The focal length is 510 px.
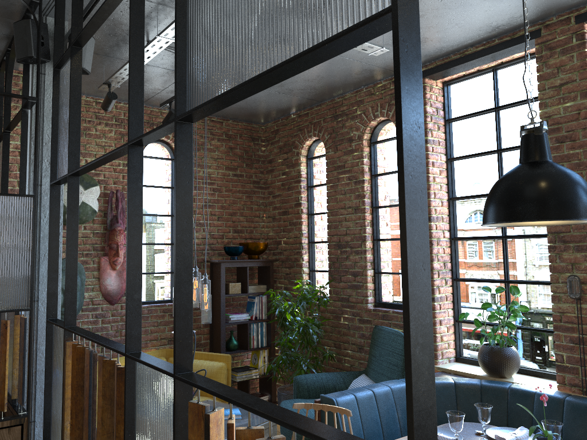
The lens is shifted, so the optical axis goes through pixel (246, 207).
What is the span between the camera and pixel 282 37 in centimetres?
102

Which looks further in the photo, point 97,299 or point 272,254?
point 272,254

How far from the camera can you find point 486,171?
13.4 feet

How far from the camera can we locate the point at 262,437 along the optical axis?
103 centimetres

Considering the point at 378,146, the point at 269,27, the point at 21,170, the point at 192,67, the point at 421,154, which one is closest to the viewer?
the point at 421,154

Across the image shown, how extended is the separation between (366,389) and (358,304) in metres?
1.50

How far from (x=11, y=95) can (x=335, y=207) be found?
10.5 feet

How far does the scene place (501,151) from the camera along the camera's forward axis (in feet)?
13.0

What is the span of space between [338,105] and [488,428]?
126 inches

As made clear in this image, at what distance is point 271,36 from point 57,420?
2.05 m

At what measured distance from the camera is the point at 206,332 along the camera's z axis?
218 inches

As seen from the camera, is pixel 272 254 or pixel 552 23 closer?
pixel 552 23

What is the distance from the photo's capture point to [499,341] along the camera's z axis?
3814 millimetres

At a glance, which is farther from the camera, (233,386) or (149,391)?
(233,386)

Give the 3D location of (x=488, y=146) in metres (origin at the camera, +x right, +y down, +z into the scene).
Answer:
(1.97, -0.49, 4.09)

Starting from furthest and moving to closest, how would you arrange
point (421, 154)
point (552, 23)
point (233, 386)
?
point (233, 386), point (552, 23), point (421, 154)

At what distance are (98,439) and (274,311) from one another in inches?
136

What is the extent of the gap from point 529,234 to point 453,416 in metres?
1.74

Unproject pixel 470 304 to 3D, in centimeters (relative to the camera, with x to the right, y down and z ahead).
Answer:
(186, 80, 416)

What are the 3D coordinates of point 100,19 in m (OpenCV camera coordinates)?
(-0.58, -0.75, 2.02)

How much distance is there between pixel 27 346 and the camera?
10.3 ft

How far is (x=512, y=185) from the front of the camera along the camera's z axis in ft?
7.93

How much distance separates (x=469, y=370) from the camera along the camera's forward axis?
3.87 metres
